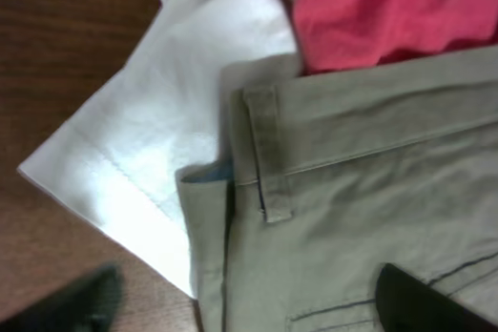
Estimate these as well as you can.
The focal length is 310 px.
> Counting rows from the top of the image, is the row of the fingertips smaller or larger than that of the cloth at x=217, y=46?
larger
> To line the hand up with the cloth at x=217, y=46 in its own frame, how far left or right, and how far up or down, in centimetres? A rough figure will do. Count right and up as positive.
[-1, 6]
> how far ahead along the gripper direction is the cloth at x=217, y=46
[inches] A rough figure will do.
2
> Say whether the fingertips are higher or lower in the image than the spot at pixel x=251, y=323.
higher
